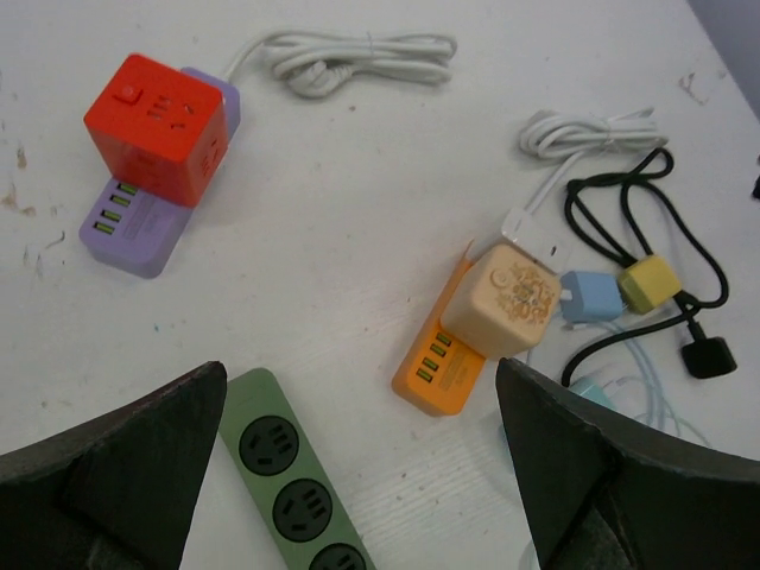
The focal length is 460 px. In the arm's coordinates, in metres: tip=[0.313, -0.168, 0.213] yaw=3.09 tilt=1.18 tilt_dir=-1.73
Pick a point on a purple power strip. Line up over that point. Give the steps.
Purple power strip: at (133, 228)
Where the gripper would land: (300, 408)
Gap right in the picture ≈ -0.119 m
Gap up in the picture ≈ 0.110 m
Picture right, in the arm's axes = (cos(yaw), sin(yaw)) = (cos(3.09), sin(3.09)) = (-0.999, 0.052)
Picture up, in the arm's axes = (-sin(yaw), cos(yaw)) = (-0.052, -0.999)
Move = gap right × picture right + gap up × picture up = -0.119 × (-0.999, 0.052) + 0.110 × (-0.052, -0.999) = (0.113, -0.116) m
Target = tip + move = (0.313, -0.168) + (0.113, -0.116) = (0.426, -0.284) m
Distance to move = √(0.113² + (-0.116)²) = 0.162 m
Lined up already (within 0.02 m)? 0.162 ≥ 0.02, so no
